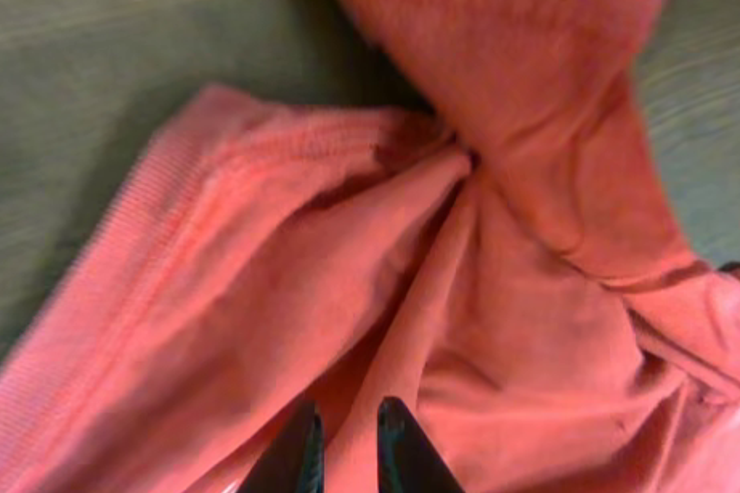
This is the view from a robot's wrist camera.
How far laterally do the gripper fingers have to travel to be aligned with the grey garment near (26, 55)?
left: 9.1 centimeters
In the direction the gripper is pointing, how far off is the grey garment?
approximately 8.1 centimeters
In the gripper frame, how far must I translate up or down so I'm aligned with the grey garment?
up: 5.5 centimeters
